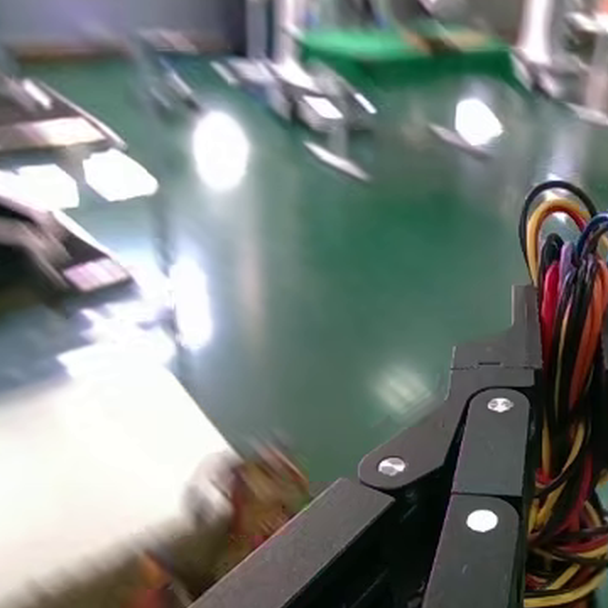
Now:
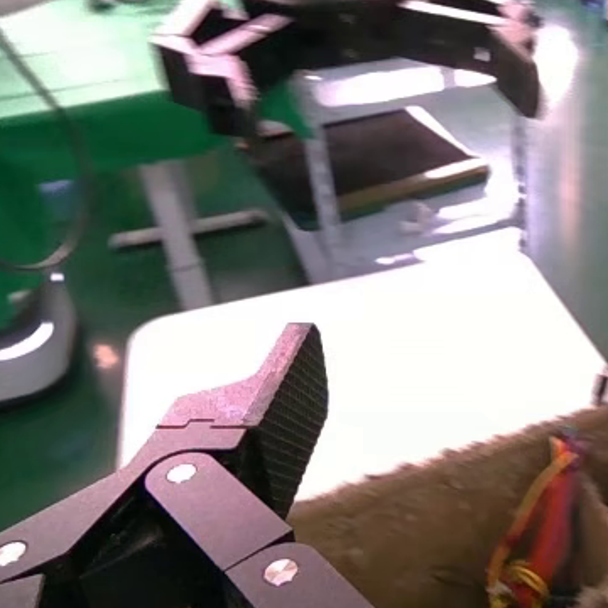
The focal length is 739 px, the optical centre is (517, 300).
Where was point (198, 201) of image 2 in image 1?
out of view
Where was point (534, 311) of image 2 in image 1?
[177, 422]
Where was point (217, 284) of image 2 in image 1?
out of view
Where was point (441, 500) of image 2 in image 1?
out of view
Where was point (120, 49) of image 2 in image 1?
out of view
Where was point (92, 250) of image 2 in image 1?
out of view
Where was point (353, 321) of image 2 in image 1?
out of view
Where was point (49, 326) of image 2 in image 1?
out of view
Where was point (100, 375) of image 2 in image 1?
out of view
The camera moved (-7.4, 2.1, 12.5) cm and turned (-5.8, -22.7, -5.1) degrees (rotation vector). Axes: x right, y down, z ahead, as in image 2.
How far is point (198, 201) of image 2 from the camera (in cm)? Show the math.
Match in image 1: out of view, so can't triangulate
Estimated depth ≈ 274.7 cm
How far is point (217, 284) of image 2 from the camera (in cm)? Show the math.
Match in image 1: out of view, so can't triangulate
Estimated depth ≈ 228.8 cm
